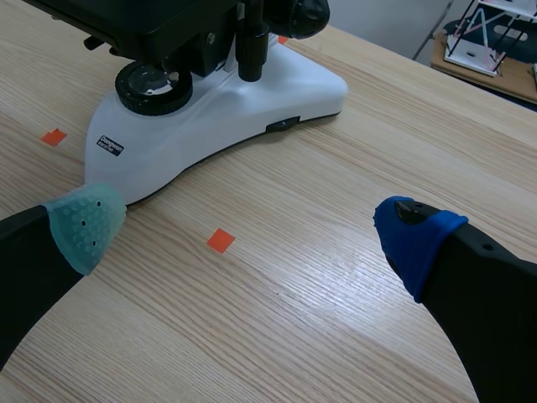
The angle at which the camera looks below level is 58°.
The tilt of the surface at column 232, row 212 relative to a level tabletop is 0°.
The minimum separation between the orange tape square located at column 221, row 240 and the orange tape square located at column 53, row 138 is 19.5 centimeters.
